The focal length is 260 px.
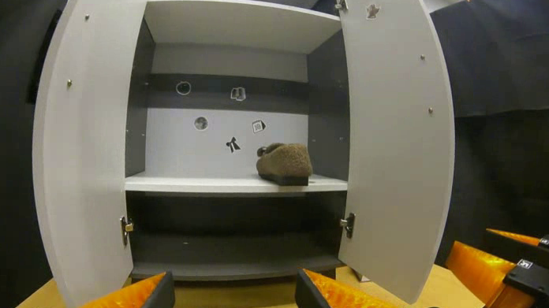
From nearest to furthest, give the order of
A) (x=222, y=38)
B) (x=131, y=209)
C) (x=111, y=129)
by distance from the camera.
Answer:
1. (x=111, y=129)
2. (x=131, y=209)
3. (x=222, y=38)

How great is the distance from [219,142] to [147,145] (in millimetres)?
211

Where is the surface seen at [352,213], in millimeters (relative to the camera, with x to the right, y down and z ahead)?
(164, 135, 489)

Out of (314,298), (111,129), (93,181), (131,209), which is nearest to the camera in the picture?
(314,298)

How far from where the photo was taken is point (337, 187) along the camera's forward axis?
50.6 centimetres

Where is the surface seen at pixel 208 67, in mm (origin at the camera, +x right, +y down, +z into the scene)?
(-185, -289, 676)

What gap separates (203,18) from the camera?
1.673 feet

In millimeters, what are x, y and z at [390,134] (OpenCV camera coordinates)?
(200, -39, 399)

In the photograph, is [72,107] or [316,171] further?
[316,171]

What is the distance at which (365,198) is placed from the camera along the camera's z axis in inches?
18.08

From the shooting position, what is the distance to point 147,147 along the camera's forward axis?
64.8 cm

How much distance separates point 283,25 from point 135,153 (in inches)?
20.05

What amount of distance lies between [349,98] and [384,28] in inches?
7.90

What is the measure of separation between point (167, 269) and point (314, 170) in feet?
1.572

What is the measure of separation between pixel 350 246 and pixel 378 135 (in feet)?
0.861

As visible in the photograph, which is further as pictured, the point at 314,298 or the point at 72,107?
the point at 72,107

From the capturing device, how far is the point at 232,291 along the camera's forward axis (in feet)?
1.670

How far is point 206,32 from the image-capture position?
23.16 inches

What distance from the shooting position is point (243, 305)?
45.4cm

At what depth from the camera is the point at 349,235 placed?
48.8 centimetres

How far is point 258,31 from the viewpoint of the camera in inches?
23.33

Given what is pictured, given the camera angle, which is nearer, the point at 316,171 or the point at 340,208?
the point at 340,208

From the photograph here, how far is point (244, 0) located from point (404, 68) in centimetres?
36.9
